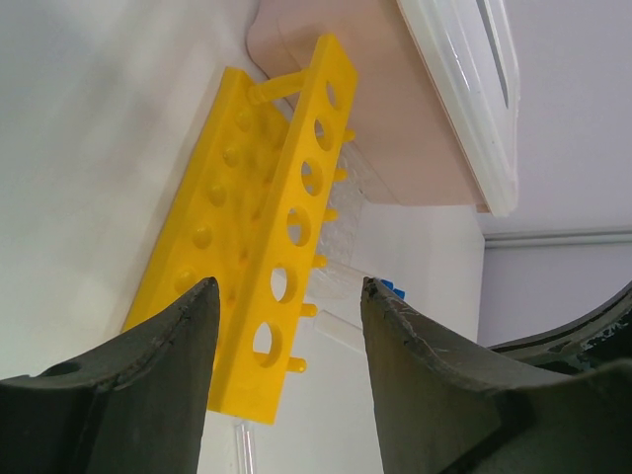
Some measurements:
depth of the spot at (103,315)
In cm, please. Answer in JSON.
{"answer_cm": 22.0}

From this vantage point, how far off is the spot at (462,37) in cm? Answer in JSON.
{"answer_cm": 28.2}

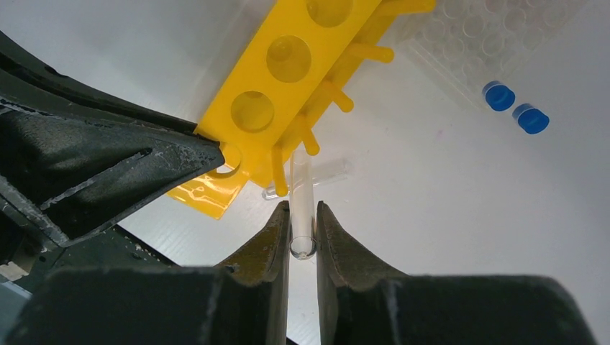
depth of the spot at (167,253)
In cm, please. Answer in JSON.
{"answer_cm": 30.0}

From this vantage point, how far off is the spot at (476,134) in cm? Answer in JSON.
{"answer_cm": 26.3}

